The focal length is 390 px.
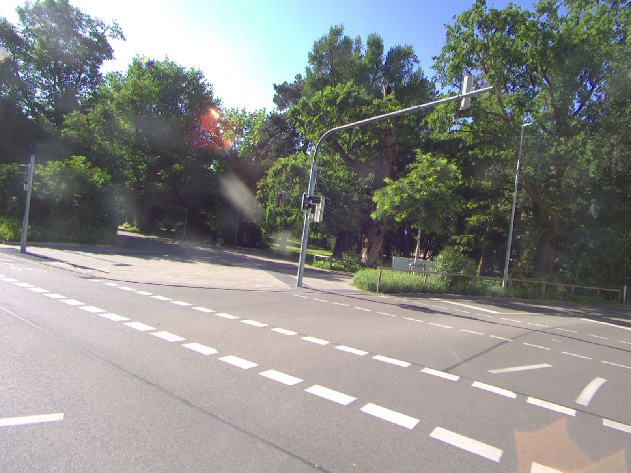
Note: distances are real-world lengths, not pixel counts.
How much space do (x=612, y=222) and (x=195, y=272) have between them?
25.6 metres

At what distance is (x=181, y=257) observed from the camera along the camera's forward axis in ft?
65.5

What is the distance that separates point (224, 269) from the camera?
16.4 meters

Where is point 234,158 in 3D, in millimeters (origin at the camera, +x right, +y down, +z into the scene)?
(-7368, -6909, 36251)

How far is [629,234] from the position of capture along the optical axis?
23.9 m

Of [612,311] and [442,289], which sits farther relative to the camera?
[612,311]

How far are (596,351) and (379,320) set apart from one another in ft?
15.1

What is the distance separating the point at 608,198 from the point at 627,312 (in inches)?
275

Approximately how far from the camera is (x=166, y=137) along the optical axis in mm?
39100

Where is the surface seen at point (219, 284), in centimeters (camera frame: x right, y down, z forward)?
(-290, 141, 1183)

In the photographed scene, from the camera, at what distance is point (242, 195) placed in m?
36.5

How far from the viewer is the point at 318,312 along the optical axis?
8.94 meters

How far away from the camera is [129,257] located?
1704 cm

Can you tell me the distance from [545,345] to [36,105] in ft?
111

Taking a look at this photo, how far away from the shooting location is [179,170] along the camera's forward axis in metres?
47.9

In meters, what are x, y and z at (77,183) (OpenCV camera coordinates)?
(-11.82, -2.49, 19.86)

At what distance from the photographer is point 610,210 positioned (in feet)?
73.6

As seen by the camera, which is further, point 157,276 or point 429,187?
point 429,187

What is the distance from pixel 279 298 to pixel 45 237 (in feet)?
43.3

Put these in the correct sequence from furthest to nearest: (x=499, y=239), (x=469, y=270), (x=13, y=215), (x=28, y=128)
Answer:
(x=499, y=239) → (x=28, y=128) → (x=13, y=215) → (x=469, y=270)

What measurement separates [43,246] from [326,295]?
1334cm

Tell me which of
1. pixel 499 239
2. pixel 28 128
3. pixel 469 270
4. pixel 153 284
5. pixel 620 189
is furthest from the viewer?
pixel 499 239

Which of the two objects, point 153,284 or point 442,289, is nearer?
point 153,284
